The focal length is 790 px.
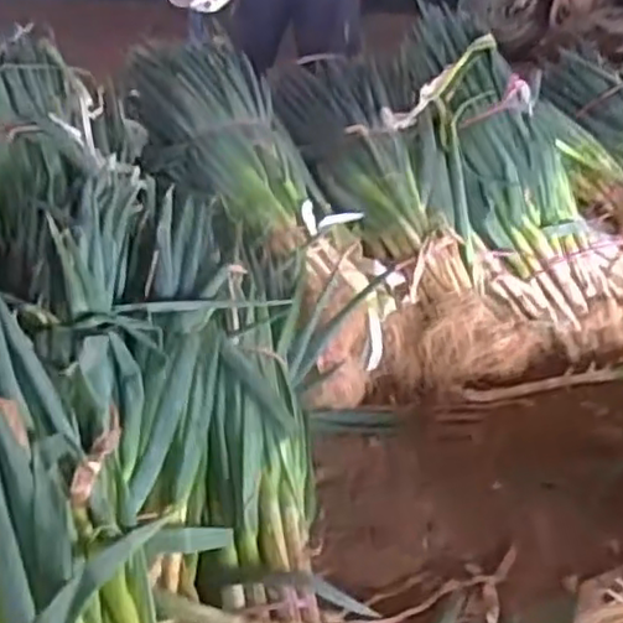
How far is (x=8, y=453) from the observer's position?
32.08 inches

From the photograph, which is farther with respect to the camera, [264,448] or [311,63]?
[311,63]

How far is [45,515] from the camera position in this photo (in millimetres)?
791

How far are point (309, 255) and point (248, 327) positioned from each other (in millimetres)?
228

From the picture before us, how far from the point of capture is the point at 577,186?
2.029 m

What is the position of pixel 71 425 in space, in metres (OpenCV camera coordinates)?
(-0.289, 0.137, 0.946)

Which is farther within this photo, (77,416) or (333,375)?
(333,375)

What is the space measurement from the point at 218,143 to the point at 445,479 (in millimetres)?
798

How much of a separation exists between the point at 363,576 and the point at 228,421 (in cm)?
29.0

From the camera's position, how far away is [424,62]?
6.199ft

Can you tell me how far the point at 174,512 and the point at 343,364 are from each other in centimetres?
47.4

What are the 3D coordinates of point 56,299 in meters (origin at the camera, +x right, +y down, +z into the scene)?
(-0.349, -0.017, 1.073)

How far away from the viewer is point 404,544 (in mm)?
1178

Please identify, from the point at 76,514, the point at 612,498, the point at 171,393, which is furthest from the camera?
the point at 612,498

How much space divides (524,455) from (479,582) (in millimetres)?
343

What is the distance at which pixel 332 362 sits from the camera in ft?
4.443

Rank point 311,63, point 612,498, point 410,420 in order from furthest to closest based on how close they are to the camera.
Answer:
point 311,63 → point 410,420 → point 612,498

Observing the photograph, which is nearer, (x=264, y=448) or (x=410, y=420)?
(x=264, y=448)

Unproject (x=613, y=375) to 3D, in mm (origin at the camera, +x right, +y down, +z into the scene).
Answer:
(617, 131, 1626)

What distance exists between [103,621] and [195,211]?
811 millimetres

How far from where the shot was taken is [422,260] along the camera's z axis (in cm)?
156.7

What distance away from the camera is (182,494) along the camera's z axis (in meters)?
1.006

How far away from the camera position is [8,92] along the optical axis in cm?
141.5
